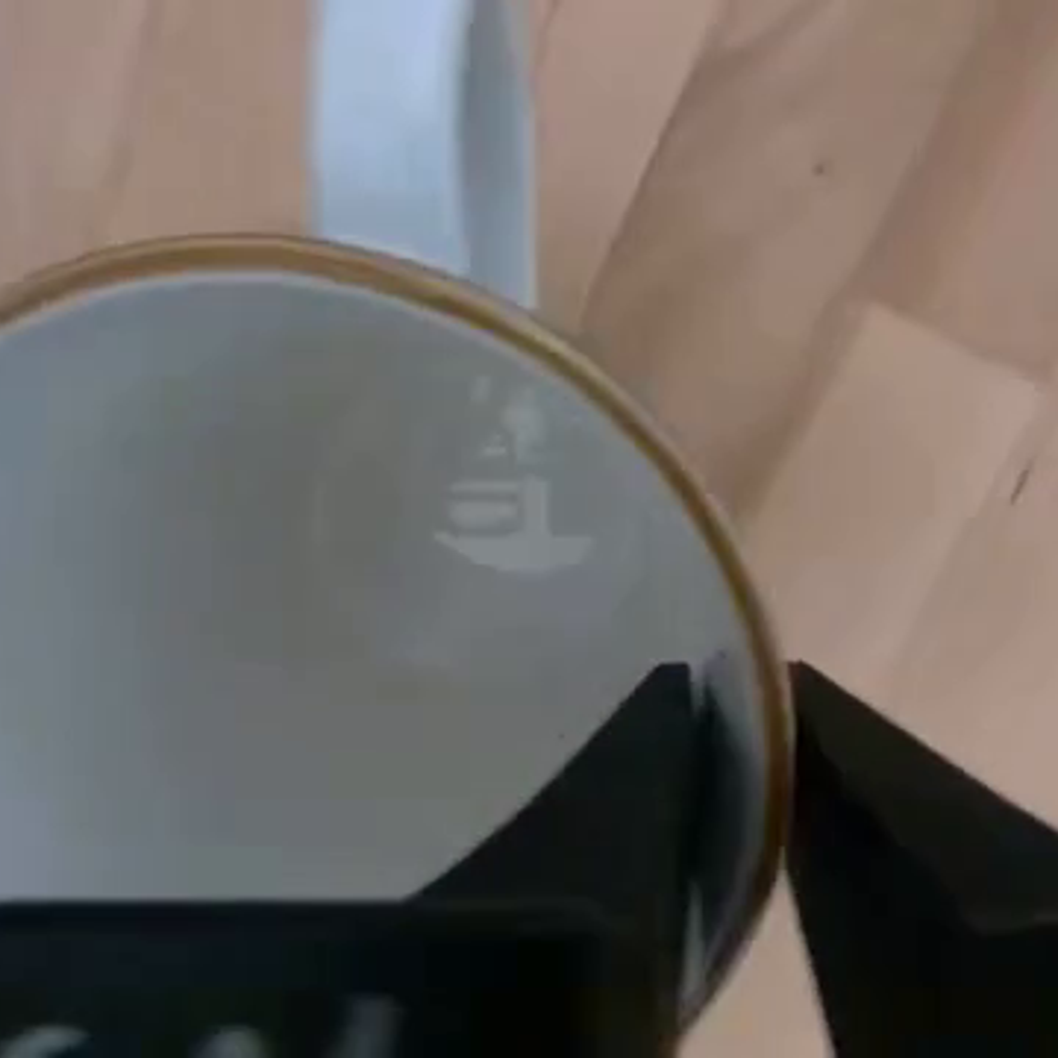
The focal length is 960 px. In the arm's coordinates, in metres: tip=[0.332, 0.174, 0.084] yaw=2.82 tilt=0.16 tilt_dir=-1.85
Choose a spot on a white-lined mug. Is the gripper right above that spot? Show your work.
White-lined mug: at (257, 548)
Spot straight below the gripper: (743, 699)
Error right in the image ≈ -0.064 m
Error up in the image ≈ 0.012 m
Image right, in the arm's axes = (cos(yaw), sin(yaw)) = (cos(2.82), sin(2.82)) = (-0.949, 0.316)
Image up, in the arm's axes = (-sin(yaw), cos(yaw)) = (-0.316, -0.949)
Move = error right × image right + error up × image up = -0.064 × (-0.949, 0.316) + 0.012 × (-0.316, -0.949) = (0.057, -0.032) m
New position = tip + move = (0.332, 0.174) + (0.057, -0.032) = (0.389, 0.142) m
Distance to move = √(0.057² + (-0.032)²) = 0.065 m
Lined up (within 0.02 m)? 0.065 ≥ 0.02, so no
